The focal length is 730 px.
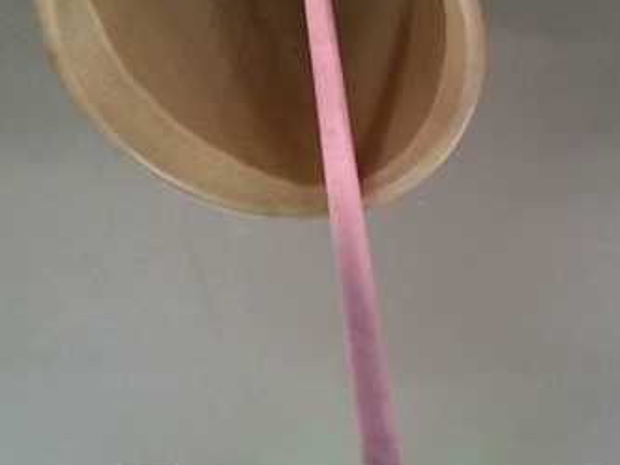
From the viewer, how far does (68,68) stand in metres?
0.140

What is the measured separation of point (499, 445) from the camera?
0.478 metres

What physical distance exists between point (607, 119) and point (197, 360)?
260 mm

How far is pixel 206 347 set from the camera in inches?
16.30

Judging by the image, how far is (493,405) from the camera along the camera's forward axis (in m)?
0.444

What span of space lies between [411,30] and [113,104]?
2.95 inches

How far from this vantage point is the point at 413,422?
0.462m

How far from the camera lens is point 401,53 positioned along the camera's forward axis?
0.179 metres

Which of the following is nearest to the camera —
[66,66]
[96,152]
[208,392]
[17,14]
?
[66,66]

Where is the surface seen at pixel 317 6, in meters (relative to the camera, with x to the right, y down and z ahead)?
(0.002, -0.051, 0.165)

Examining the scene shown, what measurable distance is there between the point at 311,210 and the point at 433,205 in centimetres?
17.2

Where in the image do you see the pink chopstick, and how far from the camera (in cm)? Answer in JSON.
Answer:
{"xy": [343, 242], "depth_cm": 14.3}

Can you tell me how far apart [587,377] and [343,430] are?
0.520 feet

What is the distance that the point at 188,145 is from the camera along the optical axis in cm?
16.4

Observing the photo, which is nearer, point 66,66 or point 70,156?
point 66,66

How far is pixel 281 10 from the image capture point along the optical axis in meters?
0.220

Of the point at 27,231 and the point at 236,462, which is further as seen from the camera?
the point at 236,462

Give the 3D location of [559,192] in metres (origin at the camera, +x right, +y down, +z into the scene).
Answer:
(0.113, -0.018, 0.316)
